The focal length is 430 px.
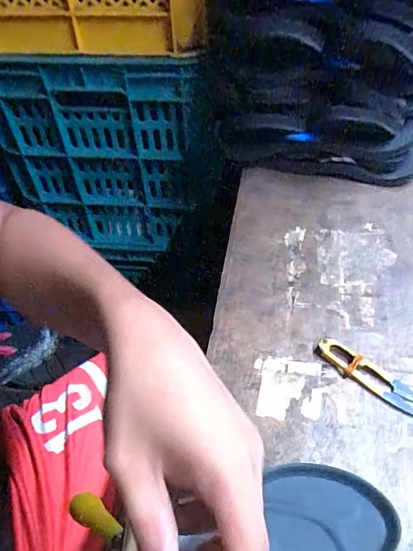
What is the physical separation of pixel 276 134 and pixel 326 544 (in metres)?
0.438

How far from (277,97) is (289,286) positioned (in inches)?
8.58

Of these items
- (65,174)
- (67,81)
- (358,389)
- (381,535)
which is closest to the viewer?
(381,535)

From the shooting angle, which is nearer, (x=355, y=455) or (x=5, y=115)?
(x=355, y=455)

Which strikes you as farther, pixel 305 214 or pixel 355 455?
pixel 305 214

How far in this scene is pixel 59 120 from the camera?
656 millimetres

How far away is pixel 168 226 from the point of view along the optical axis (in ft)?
2.519

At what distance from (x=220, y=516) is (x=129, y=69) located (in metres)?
0.553

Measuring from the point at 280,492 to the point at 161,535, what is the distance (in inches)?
5.33

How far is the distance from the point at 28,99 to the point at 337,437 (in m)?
0.586

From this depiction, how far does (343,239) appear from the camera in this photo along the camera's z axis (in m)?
0.493

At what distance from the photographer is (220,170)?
0.663 metres

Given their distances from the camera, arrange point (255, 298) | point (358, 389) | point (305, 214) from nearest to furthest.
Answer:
point (358, 389) → point (255, 298) → point (305, 214)

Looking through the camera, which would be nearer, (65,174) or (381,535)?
(381,535)

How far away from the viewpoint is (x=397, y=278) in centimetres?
44.9

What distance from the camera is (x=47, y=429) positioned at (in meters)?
0.466

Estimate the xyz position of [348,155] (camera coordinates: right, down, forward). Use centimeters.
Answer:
(16.2, -12.7, 53.5)

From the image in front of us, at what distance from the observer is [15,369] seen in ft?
2.967

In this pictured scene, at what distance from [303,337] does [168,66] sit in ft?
1.235

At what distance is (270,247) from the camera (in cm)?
48.8

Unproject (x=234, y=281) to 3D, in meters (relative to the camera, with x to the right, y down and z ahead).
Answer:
(0.029, 0.013, 0.459)

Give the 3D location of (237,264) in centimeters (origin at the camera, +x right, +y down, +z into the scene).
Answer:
(3.2, -0.5, 47.1)

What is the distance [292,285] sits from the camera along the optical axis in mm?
448
